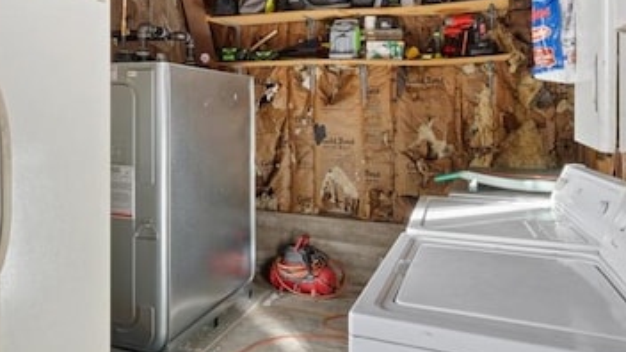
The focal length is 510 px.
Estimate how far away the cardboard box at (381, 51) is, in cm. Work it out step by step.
Edge pixels: (364, 50), (404, 50)
Actual size ≈ 28.1 cm
Size in pixels = 404 - 364 = 40 px
Distance from the camera = focal length * actual size / size in pixels = 510 * 28.1 / 40 = 358.3 cm
